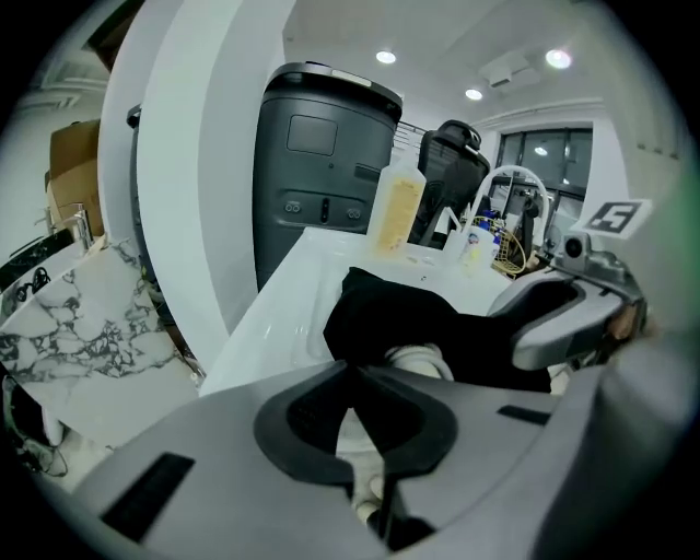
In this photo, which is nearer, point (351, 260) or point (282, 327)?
point (282, 327)

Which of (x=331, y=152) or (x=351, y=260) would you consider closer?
(x=351, y=260)

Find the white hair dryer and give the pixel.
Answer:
(416, 359)

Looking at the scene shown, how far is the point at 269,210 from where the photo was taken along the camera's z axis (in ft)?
1.71

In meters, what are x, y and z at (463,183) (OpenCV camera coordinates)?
(0.665, -0.570, 0.774)

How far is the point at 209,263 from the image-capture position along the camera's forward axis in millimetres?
303

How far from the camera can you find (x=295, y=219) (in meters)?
0.56

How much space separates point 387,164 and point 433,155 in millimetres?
367

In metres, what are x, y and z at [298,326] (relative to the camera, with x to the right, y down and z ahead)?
(-0.057, 0.051, 0.174)

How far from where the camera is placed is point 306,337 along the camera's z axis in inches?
6.60

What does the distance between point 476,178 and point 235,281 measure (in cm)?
129.2

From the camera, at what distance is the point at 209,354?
1.498ft

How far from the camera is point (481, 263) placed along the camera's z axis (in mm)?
442

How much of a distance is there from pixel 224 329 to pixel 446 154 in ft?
4.02

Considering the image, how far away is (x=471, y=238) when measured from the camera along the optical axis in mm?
428

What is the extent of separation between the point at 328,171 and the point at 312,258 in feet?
1.25

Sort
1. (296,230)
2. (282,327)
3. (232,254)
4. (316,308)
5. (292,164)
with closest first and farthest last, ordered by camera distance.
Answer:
(282,327)
(316,308)
(232,254)
(292,164)
(296,230)

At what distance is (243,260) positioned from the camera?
0.47 metres
